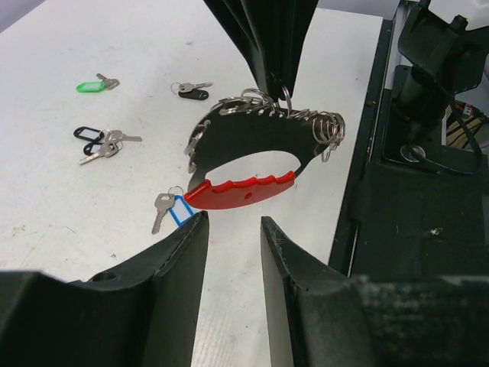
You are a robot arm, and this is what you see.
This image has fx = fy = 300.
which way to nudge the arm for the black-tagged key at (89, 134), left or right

left

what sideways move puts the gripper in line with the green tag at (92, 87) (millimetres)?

Something like 241 mm to the left.

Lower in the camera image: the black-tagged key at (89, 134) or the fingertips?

In the camera image, the fingertips appear lower than the black-tagged key at (89, 134).

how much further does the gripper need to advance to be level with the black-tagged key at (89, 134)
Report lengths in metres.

Something like 0.243 m.

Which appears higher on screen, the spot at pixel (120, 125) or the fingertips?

The spot at pixel (120, 125) is higher in the image.

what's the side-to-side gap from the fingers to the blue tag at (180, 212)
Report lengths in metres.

Close to 0.069 m to the left.

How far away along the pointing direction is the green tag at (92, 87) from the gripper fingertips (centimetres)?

It's 34.1 cm.

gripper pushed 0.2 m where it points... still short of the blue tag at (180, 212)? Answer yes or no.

no

